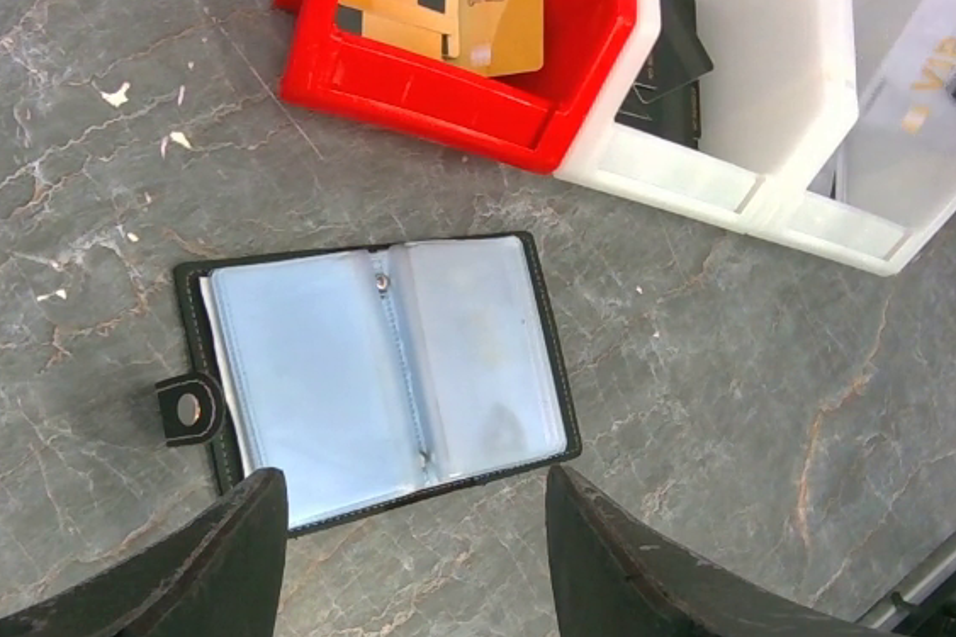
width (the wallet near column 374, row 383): 0.10 m.
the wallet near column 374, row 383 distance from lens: 0.28 m.
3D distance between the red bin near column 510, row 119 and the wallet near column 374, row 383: 0.12 m.
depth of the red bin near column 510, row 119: 0.29 m.
